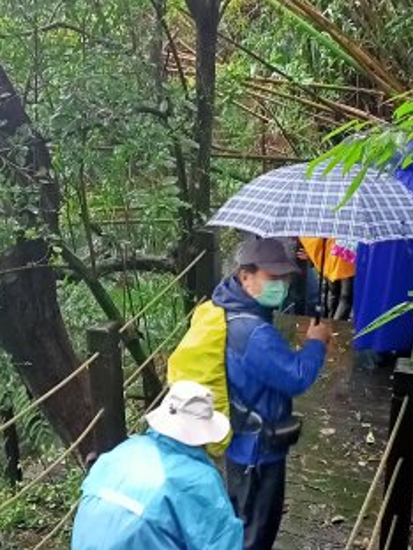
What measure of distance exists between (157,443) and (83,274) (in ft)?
9.40

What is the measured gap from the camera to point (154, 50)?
212 inches

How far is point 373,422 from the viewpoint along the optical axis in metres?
5.63

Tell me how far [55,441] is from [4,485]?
2.20 ft

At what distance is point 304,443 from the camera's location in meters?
5.41

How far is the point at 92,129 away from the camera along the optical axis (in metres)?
4.92

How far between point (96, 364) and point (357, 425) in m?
2.36

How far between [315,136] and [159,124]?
416 centimetres

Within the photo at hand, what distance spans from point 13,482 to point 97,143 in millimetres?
3061

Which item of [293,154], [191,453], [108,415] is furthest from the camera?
[293,154]

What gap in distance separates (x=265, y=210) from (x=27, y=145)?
58.3 inches

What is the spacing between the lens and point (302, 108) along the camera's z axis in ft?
28.5

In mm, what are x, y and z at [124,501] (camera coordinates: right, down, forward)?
(-254, 703, 2490)

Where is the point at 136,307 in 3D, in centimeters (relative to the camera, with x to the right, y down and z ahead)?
(-57, 27, 669)

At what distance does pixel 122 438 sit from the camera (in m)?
4.16

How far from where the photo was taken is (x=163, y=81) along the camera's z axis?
537 cm

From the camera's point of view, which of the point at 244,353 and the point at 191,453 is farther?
the point at 244,353

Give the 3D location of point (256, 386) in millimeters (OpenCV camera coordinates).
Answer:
(212, 474, 3441)

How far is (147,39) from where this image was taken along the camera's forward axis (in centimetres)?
547

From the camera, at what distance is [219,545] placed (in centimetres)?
253

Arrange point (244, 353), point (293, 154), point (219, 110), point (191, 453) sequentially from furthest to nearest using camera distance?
point (293, 154) > point (219, 110) > point (244, 353) > point (191, 453)

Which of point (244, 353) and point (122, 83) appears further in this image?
point (122, 83)

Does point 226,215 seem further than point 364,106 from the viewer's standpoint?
No
